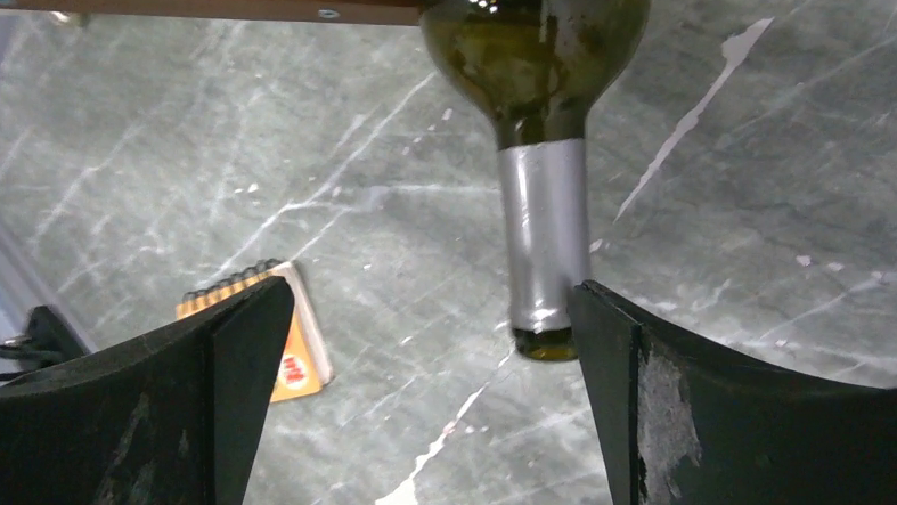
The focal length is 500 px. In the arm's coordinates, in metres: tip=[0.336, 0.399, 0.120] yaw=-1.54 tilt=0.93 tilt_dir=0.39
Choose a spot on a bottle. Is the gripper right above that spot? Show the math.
Bottle: at (532, 21)
Spot straight below the gripper: (532, 262)
Error right in the image ≈ 0.028 m
Error up in the image ≈ 0.079 m
Image right, in the arm's axes = (cos(yaw), sin(yaw)) = (cos(-1.54), sin(-1.54)) = (0.031, -1.000)
Image up, in the arm's axes = (-sin(yaw), cos(yaw)) = (1.000, 0.031)
Move = error right * image right + error up * image up = 0.028 * (0.031, -1.000) + 0.079 * (1.000, 0.031) = (0.080, -0.026) m
Target = tip + move = (0.336, 0.399) + (0.080, -0.026) = (0.416, 0.373) m
Distance to move = sqrt(0.080^2 + (-0.026)^2) = 0.084 m
Lined up (within 0.02 m)? 0.084 >= 0.02, so no
